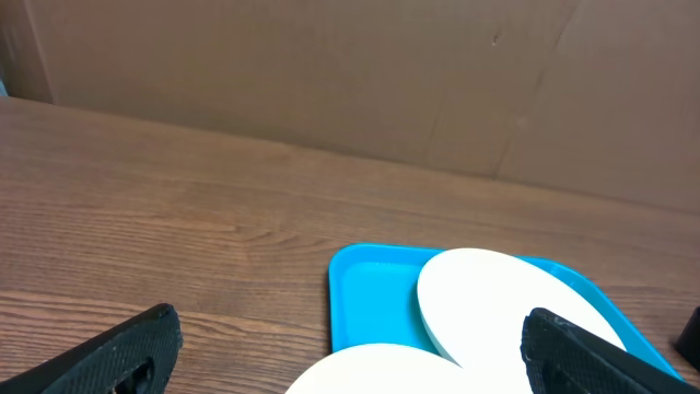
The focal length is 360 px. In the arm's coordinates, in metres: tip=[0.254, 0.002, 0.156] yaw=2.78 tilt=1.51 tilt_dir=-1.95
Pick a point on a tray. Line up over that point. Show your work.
Tray: at (361, 278)
Where the gripper would land: below the picture
Gap right in the picture ≈ 0.045 m
Gap up in the picture ≈ 0.201 m
Picture right, in the arm's axes = (cos(yaw), sin(yaw)) = (cos(2.78), sin(2.78)) = (-0.935, 0.354)
Picture up, in the arm's axes = (-sin(yaw), cos(yaw)) = (-0.354, -0.935)
Move = gap right × picture right + gap up × picture up = 0.045 × (-0.935, 0.354) + 0.201 × (-0.354, -0.935) = (-0.113, -0.172) m
Goal = tip + move = (0.254, 0.002) + (-0.113, -0.172) = (0.141, -0.170) m
Length of the move = √((-0.113)² + (-0.172)²) = 0.206 m
Already lined up (within 0.02 m)? 0.206 ≥ 0.02, so no
